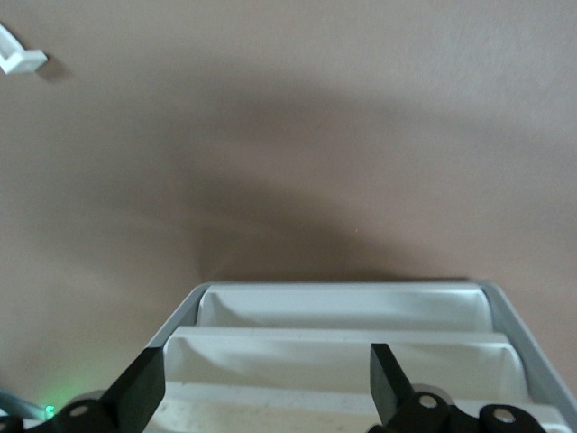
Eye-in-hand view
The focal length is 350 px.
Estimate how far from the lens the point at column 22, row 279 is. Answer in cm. 40.5 cm
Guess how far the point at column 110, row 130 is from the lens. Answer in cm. 31.3 cm
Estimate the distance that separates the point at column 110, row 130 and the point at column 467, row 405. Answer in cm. 33.8 cm
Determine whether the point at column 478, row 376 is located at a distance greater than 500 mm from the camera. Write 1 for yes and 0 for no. 0
